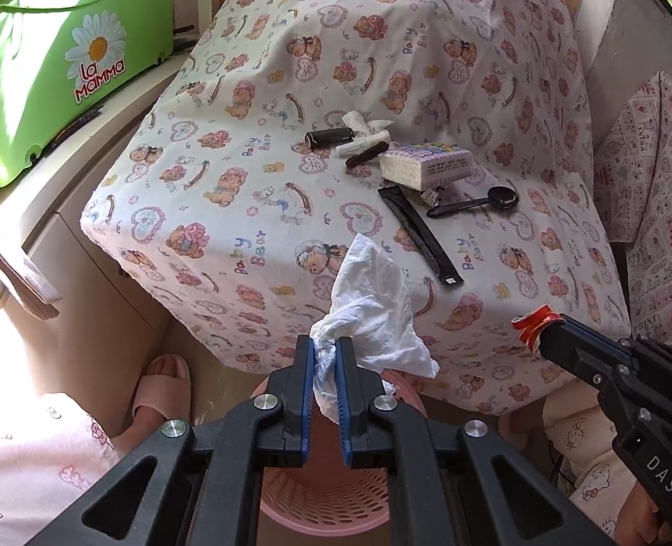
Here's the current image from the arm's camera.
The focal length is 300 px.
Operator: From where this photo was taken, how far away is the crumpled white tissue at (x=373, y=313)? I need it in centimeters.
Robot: 13.3 cm
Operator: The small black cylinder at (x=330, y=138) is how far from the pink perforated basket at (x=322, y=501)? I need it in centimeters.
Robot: 48.5 cm
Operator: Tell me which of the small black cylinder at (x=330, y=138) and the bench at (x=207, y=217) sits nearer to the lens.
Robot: The bench
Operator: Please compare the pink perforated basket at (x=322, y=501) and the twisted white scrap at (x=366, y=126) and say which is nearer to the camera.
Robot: The twisted white scrap
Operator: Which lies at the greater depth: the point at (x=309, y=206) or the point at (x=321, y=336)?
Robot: The point at (x=309, y=206)
